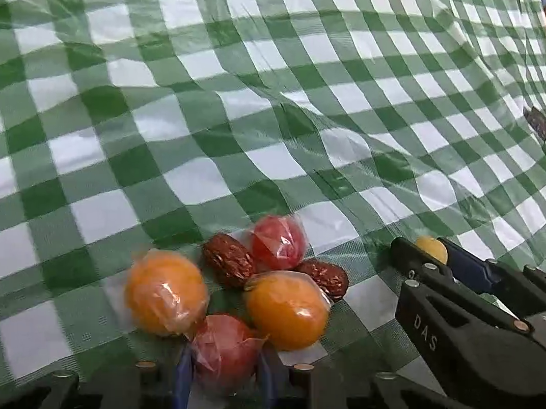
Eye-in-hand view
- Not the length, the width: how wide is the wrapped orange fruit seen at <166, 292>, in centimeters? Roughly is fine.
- 4 centimeters.
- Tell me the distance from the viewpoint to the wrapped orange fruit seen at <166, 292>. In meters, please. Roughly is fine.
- 0.16 meters.
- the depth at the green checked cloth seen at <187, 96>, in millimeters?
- 261 millimeters.
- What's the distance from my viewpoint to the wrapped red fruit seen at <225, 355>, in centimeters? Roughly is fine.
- 14 centimeters.
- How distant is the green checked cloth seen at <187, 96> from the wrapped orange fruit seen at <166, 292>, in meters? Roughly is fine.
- 0.17 meters.
